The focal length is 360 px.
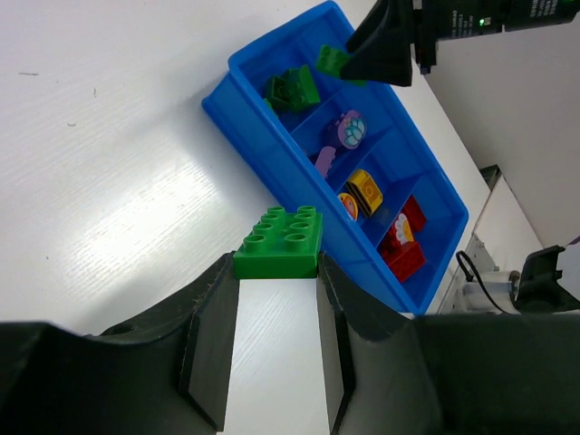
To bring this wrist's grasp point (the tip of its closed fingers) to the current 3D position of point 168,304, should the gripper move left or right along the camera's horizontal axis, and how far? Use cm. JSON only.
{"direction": "left", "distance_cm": 2.6}

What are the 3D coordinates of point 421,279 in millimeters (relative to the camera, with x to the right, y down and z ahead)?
(162, 78, 448)

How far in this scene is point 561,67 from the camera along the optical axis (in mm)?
586

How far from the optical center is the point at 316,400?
40.3 cm

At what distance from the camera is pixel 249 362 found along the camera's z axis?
366 mm

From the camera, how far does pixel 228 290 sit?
0.12 m

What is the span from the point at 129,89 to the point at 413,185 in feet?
1.20

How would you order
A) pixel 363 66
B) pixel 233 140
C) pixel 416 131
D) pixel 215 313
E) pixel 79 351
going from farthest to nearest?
pixel 416 131
pixel 233 140
pixel 363 66
pixel 215 313
pixel 79 351

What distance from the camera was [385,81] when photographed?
0.38 metres

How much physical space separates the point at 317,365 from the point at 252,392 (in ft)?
0.28

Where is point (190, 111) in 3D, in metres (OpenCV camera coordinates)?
(-0.111, -0.115, 0.382)

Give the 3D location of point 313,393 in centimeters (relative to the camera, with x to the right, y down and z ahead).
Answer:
(2.2, 20.0, 40.1)

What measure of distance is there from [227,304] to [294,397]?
0.32m

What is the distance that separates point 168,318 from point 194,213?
0.29m

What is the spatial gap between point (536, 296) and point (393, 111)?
1.060 ft

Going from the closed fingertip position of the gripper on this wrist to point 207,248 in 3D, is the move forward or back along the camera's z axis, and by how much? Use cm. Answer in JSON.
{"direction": "forward", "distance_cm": 21.4}

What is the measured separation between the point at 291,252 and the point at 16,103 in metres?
0.30

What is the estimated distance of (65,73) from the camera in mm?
318

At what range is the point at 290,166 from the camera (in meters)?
0.37

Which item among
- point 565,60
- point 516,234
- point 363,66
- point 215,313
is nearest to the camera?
point 215,313

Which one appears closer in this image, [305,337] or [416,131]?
[305,337]

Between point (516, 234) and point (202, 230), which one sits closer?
point (202, 230)

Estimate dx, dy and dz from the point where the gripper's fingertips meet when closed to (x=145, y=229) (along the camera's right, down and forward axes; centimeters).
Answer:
(-13.2, -0.7, 18.3)

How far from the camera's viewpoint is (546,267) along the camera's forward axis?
48.8 cm

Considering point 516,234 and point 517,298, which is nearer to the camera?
point 517,298

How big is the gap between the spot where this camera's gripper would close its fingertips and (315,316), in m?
0.29

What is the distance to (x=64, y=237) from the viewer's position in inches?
11.55
